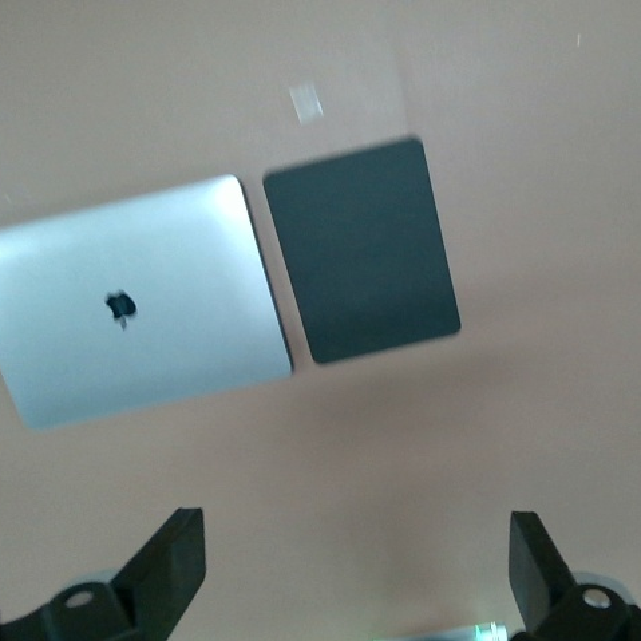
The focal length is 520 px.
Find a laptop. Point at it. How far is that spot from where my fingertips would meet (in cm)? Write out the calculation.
Where the fingertips would meet: at (358, 523), depth ≈ 16.4 cm
Laptop: at (129, 304), depth ≈ 53.6 cm
Ahead = object depth - fingertip depth = 53.6 - 16.4 = 37.2 cm
Right of the fingertips ≈ -26.1 cm
Down from the fingertips ≈ -8.6 cm
Total distance = √(ahead² + right² + down²) = √(37.2² + (-26.1)² + (-8.6)²) = 46.2 cm
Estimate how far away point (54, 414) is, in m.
0.568
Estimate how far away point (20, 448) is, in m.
0.584
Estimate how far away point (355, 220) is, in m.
0.525
